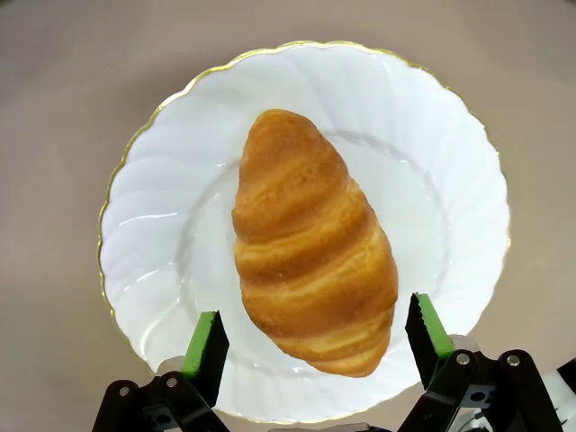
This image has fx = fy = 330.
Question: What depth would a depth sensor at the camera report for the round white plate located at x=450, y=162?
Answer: 6 in

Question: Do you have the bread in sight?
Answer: yes

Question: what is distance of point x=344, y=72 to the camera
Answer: 5 in

